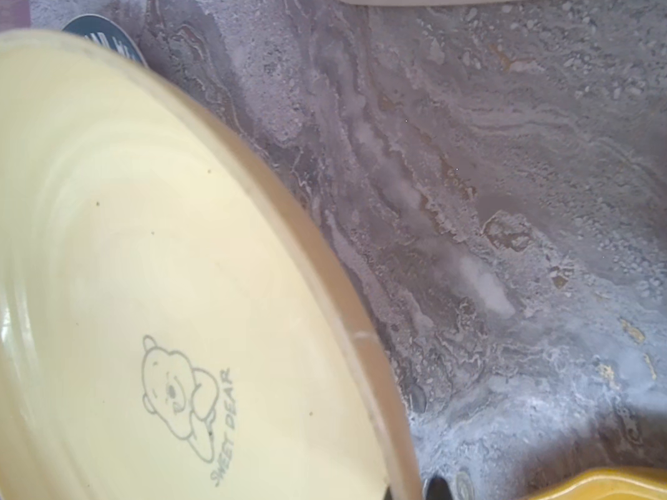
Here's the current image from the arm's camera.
| depth at point (20, 398) | 8in. |
| distance from camera to point (64, 17) | 16in. |
| depth order point (269, 141) vs point (134, 230) - farther | Point (269, 141). |
| dist point (161, 140) to point (56, 385) | 5in. |
| distance camera to point (551, 134) | 6in. |
| true distance point (134, 230) to point (551, 134) | 6in. |
| depth at point (161, 140) | 4in. |
| point (56, 385) distance to camera | 7in. |
